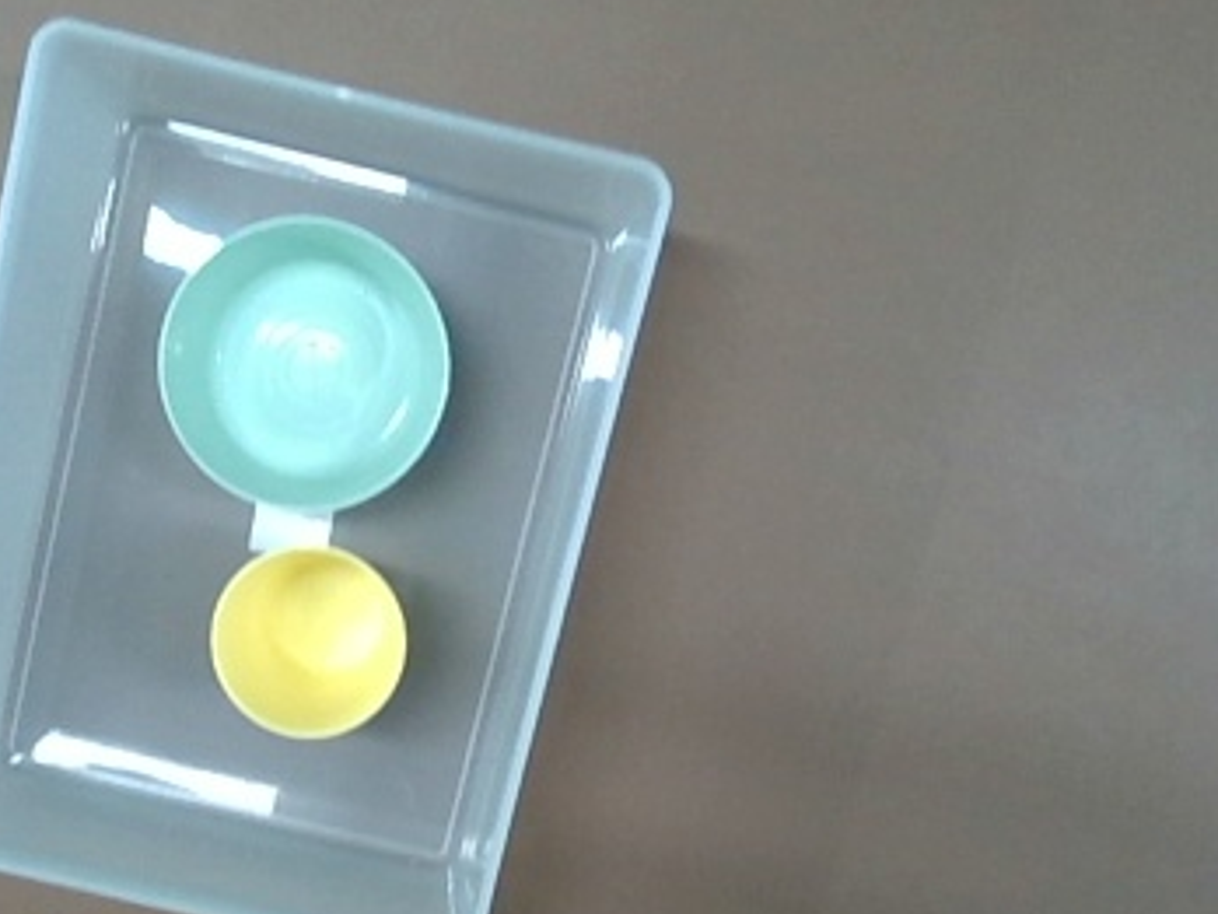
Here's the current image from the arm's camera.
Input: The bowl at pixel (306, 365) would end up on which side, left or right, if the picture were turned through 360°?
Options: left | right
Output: left
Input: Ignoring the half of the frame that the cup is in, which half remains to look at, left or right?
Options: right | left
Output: right
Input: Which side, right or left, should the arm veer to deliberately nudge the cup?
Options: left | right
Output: left
